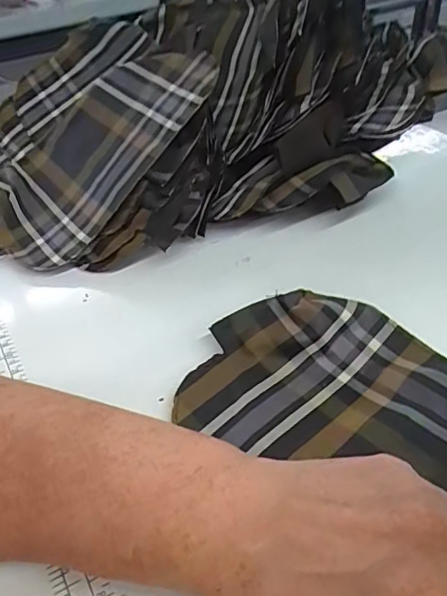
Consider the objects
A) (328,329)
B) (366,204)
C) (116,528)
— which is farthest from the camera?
(366,204)

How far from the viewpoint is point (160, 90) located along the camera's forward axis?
429 millimetres

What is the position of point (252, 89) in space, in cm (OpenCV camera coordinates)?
(2.5, -18.0, 45.3)

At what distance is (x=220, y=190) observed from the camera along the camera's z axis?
430mm

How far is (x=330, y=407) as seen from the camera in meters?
0.291

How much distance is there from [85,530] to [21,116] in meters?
0.440

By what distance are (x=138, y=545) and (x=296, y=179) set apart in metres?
0.320

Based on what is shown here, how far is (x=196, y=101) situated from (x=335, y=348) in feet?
0.725

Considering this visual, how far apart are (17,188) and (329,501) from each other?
0.390m

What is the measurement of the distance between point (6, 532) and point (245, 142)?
13.53 inches

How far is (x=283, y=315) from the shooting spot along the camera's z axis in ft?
1.040

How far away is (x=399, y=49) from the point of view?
48.6 centimetres

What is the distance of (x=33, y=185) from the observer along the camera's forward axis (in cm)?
46.0

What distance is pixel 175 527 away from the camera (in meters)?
0.186

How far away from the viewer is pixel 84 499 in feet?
0.638

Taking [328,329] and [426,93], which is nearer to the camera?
[328,329]

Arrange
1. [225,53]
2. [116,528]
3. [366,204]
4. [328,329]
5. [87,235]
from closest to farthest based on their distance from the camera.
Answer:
[116,528]
[328,329]
[87,235]
[366,204]
[225,53]

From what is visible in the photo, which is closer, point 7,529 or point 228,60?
point 7,529

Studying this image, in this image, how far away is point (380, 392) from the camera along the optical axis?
0.295m

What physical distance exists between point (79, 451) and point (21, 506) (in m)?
0.031

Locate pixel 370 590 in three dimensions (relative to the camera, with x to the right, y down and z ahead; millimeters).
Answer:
(45, 91, 160)

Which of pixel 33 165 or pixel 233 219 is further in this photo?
pixel 33 165

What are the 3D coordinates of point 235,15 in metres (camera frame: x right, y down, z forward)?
(0.011, -0.266, 0.496)
